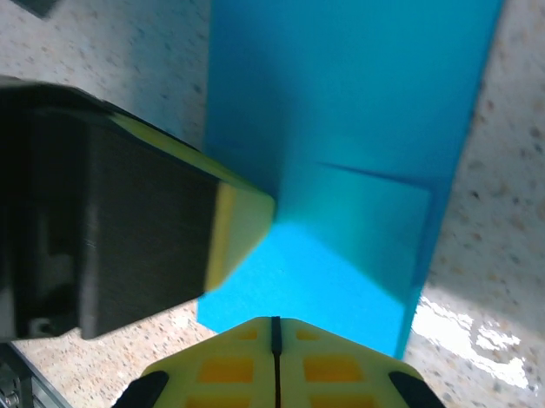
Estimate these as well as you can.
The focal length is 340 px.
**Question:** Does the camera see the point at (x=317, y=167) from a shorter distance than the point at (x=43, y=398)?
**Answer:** yes

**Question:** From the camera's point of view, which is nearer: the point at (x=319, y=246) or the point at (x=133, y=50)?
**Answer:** I'd say the point at (x=319, y=246).

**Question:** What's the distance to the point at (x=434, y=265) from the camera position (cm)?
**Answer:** That's 10.5cm.

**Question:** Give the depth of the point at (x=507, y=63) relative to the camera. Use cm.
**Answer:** 8.6cm, roughly.

